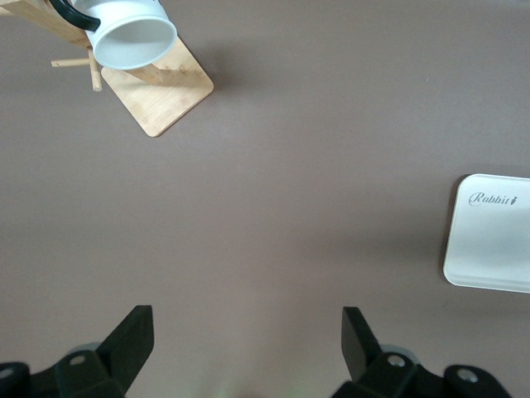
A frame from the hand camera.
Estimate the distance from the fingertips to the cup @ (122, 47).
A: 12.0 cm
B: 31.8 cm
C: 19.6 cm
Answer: B
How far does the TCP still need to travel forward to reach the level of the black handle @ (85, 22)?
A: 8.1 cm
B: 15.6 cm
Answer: B
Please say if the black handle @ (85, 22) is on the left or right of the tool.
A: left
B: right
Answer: A
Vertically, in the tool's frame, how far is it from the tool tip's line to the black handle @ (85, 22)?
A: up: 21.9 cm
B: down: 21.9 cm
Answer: A
